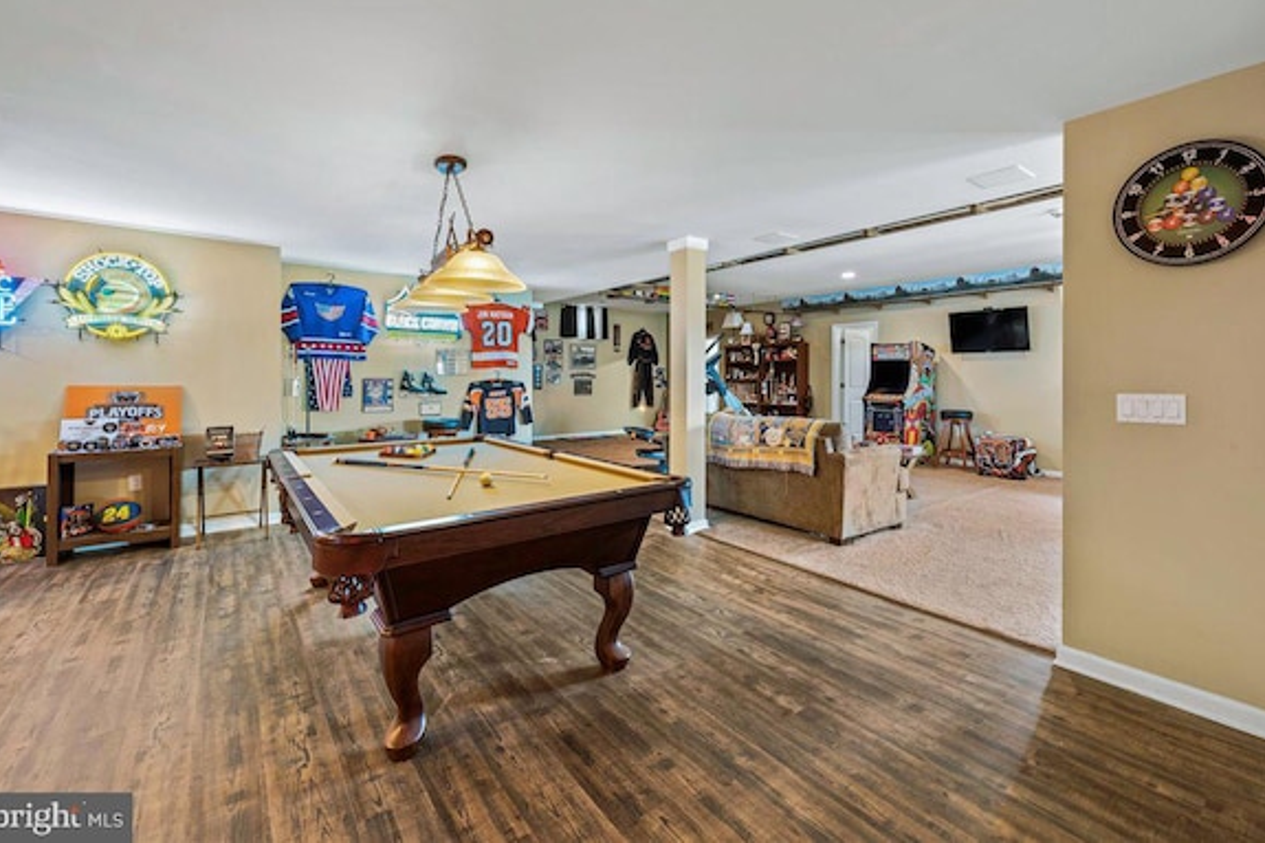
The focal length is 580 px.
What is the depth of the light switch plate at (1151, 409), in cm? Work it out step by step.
Endpoints: (1115, 409), (1186, 409)
Actual size ≈ 29.9 cm
Size in the image = 1186 − 1115 = 71 px
Distance from the camera = focal length × actual size ÷ size in the image = 580 × 29.9 ÷ 71 = 244.3 cm
